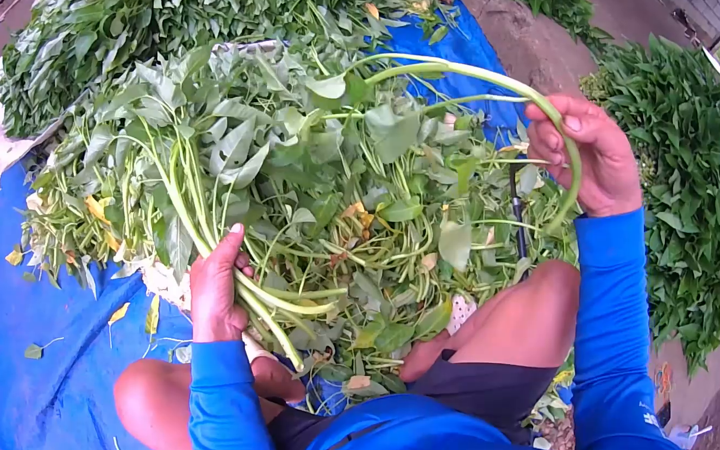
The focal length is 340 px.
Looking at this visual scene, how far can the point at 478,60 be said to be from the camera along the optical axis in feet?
3.729

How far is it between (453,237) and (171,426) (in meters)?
0.407

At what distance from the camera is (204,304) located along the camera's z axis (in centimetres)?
34.5

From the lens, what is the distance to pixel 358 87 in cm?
36.9

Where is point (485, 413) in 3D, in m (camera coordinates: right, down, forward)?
(0.214, 0.308, 0.463)

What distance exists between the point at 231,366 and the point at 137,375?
0.434ft

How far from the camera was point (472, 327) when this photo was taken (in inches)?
22.00

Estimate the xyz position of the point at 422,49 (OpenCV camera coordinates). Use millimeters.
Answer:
(246, -656, 1118)

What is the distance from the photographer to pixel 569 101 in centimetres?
24.8

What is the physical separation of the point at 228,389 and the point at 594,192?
0.449 m

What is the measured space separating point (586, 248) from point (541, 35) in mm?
946

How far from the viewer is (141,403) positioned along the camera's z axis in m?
0.294

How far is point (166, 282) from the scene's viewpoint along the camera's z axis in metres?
0.747

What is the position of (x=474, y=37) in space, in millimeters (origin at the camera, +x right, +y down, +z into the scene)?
(486, -771, 1171)

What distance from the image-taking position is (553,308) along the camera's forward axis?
0.426 metres

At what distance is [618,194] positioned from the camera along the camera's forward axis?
257 mm

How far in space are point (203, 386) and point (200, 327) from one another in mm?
72

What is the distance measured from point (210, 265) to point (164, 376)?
6.49 inches
